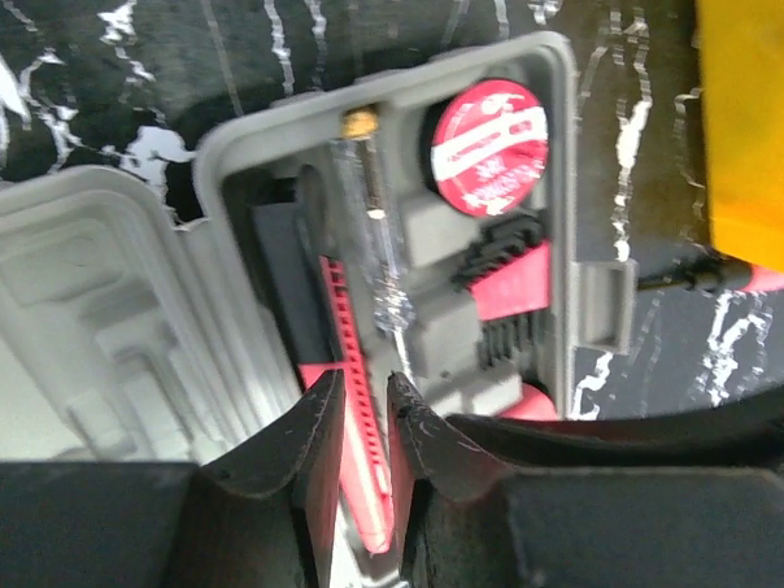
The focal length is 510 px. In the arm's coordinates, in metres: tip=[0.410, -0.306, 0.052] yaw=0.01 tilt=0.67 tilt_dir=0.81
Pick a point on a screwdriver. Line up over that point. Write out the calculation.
Screwdriver: at (719, 273)
Going straight down, the gripper lands at: (341, 360)
Gap right in the image ≈ 0.232 m
Gap up in the image ≈ -0.007 m, after correcting for the viewing angle (in raw pixels, the point is above the landing spot)
Image right, in the arm's axes = (cos(yaw), sin(yaw)) = (cos(0.01), sin(0.01)) = (1.000, 0.010)
Image up, in the arm's axes = (-sin(yaw), cos(yaw)) = (-0.010, 1.000)
Move = gap right * image right + gap up * image up = 0.232 * (1.000, 0.010) + (-0.007) * (-0.010, 1.000) = (0.232, -0.005) m
Target = tip + move = (0.410, -0.306) + (0.232, -0.005) = (0.642, -0.311) m
Distance to move = sqrt(0.232^2 + (-0.005)^2) = 0.232 m
Already lined up (within 0.02 m)? 0.232 >= 0.02, so no
